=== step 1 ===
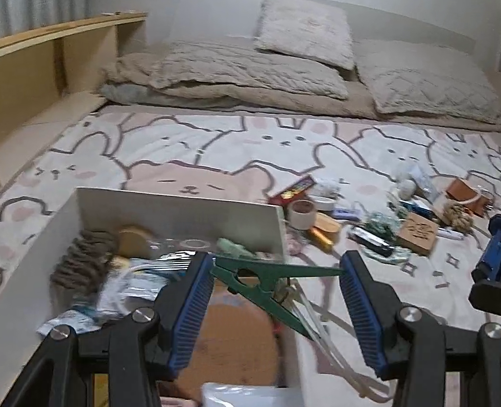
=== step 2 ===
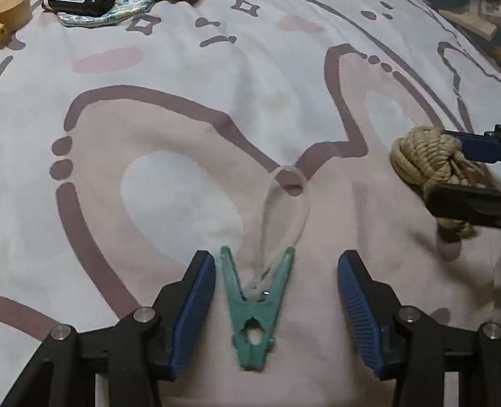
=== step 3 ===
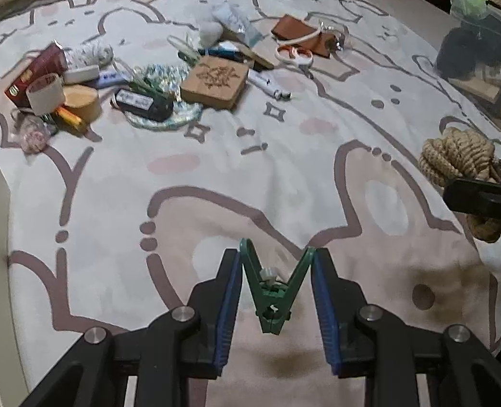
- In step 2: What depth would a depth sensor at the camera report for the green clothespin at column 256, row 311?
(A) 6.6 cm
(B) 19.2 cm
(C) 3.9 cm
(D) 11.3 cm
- D
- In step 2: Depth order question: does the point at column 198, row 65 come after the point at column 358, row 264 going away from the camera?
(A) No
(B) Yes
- B
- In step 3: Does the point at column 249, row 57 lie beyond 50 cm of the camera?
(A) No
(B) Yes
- A
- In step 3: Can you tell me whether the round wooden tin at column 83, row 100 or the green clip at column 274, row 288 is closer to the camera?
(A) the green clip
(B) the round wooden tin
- A
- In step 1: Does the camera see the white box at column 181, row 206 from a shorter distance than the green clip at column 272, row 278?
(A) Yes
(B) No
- B
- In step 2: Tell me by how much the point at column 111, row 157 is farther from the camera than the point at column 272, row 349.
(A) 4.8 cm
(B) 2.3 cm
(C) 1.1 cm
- B
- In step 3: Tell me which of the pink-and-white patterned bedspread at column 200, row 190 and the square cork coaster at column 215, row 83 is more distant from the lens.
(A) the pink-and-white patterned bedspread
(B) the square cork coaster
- B
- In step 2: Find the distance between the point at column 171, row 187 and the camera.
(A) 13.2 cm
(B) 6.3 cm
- A
